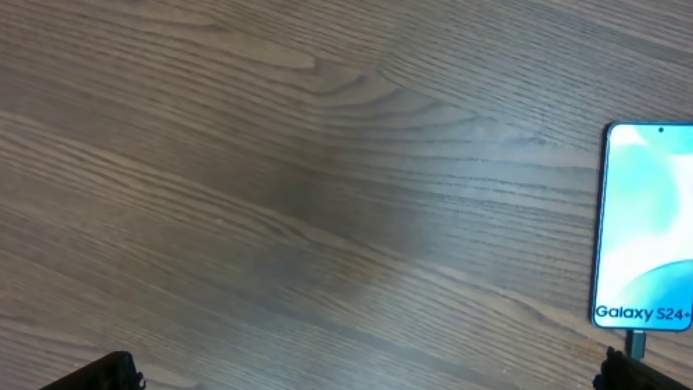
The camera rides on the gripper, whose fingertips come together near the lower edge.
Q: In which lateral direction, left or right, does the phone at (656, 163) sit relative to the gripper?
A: right
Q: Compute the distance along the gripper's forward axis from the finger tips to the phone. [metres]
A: 0.245 metres
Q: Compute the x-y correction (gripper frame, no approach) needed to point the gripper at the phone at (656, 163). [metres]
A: 0.221 metres right and 0.035 metres down
